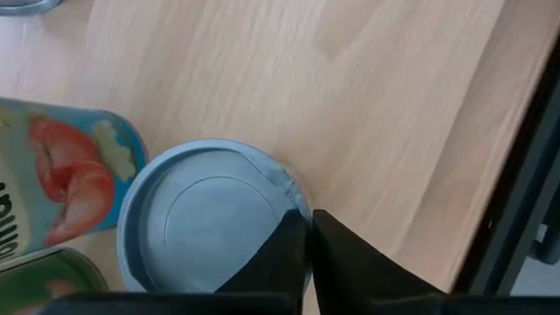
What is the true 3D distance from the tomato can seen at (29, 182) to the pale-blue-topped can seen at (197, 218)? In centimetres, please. ~5.8 cm
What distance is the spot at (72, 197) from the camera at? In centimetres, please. ~12.9 cm
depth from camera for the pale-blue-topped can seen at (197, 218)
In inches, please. ~4.6 in
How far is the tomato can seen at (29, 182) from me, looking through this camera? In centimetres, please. ~11.1 cm
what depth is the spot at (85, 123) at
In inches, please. ~5.8 in
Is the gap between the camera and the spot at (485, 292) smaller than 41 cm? Yes
